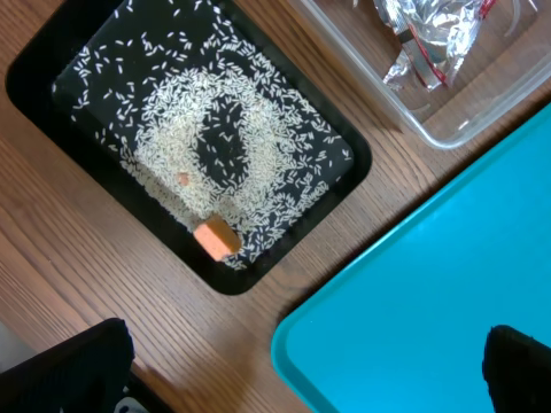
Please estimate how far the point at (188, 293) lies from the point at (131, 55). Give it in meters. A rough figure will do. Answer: 0.23 meters or so.
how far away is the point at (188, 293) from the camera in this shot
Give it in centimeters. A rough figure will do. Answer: Estimated at 38 centimeters.
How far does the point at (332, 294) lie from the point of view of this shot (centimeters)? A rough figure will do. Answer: 37 centimeters, roughly.
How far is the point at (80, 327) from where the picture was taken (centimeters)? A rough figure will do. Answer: Around 40 centimeters.
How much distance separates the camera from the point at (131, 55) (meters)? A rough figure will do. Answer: That's 0.35 meters.
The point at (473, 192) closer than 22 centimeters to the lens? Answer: No
